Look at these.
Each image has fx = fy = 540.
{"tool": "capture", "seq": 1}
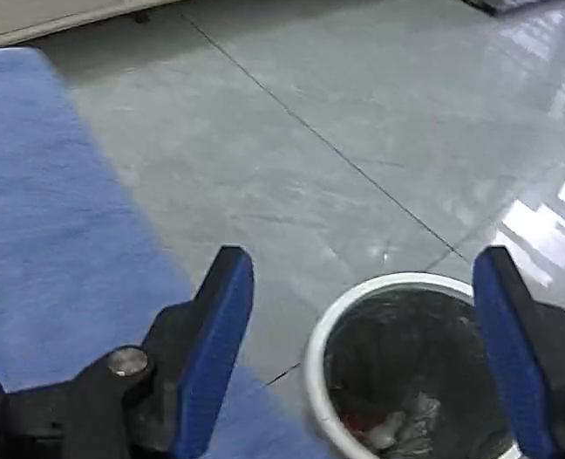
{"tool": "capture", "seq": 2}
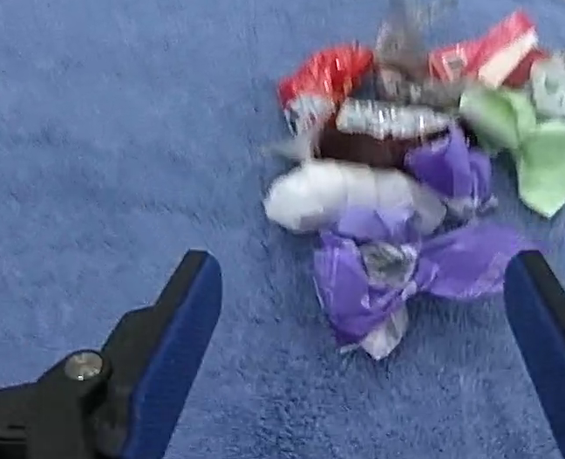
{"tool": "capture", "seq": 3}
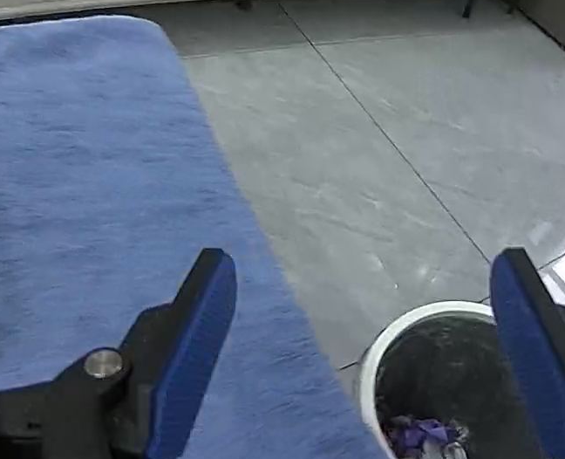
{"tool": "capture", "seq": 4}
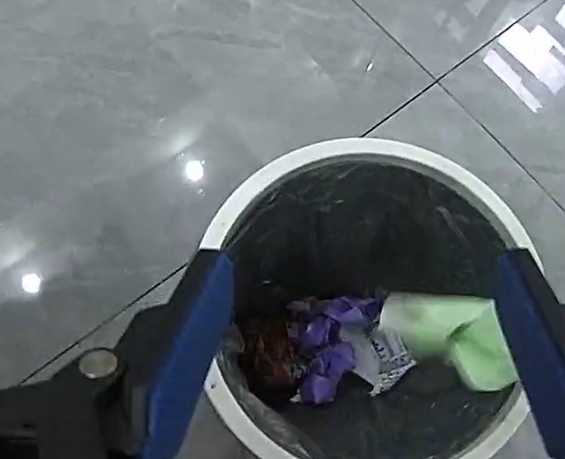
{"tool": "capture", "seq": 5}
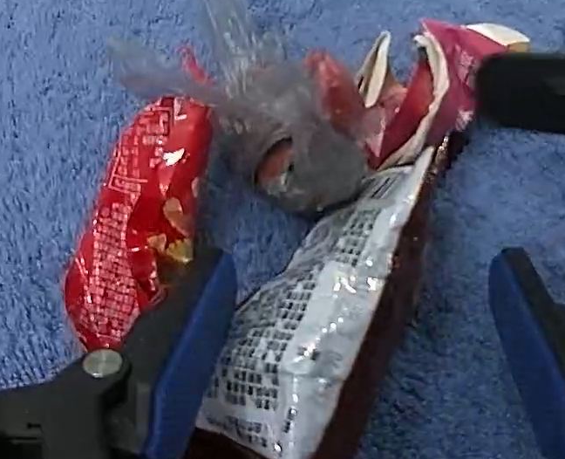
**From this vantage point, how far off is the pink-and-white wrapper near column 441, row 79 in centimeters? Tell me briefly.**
Roughly 14.6 cm.

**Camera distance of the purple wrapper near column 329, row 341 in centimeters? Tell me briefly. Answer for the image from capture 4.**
Maybe 49.7 cm.

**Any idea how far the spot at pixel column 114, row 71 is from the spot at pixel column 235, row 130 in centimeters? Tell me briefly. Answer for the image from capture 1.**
35.1 cm or so.

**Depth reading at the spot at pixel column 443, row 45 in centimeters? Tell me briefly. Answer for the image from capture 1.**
Looks like 150.7 cm.

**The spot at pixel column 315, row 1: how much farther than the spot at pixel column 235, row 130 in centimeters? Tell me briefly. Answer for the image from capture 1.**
It's 43.7 cm deeper.

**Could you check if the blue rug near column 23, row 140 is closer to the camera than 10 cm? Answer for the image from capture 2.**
No

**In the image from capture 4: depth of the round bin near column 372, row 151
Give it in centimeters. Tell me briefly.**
It's 38.7 cm away.

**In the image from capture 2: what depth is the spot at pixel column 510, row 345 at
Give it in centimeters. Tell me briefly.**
The spot at pixel column 510, row 345 sits about 23.1 cm away.

